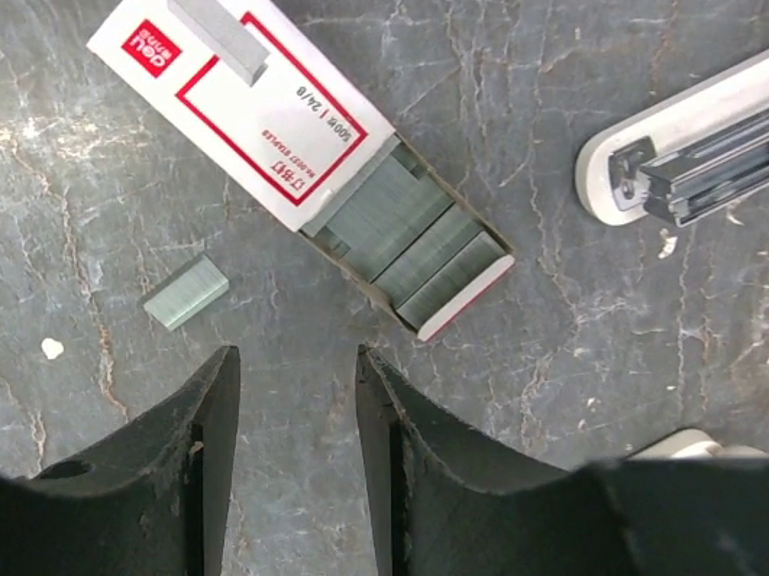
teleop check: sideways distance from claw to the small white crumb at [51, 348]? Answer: Left 7.6 cm.
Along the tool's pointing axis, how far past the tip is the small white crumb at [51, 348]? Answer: Roughly 1.8 cm.
